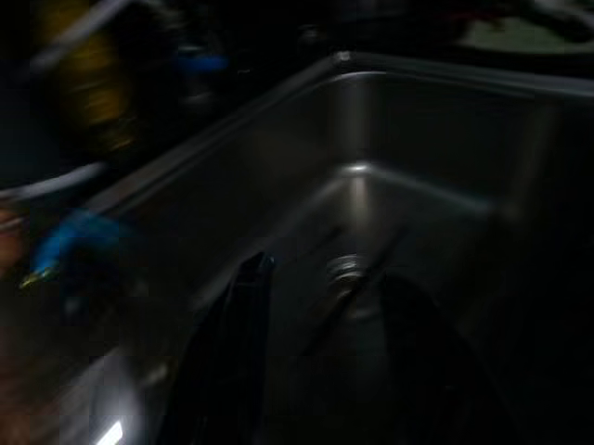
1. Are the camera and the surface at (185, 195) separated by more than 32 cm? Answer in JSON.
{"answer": true}
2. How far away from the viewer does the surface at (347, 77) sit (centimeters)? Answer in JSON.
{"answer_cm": 58.0}
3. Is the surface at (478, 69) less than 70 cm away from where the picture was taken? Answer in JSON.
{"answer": true}
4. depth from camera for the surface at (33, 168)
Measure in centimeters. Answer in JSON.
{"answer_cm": 33.7}
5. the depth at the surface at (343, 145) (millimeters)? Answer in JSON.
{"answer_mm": 640}
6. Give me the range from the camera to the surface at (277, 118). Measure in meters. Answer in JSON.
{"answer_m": 0.536}
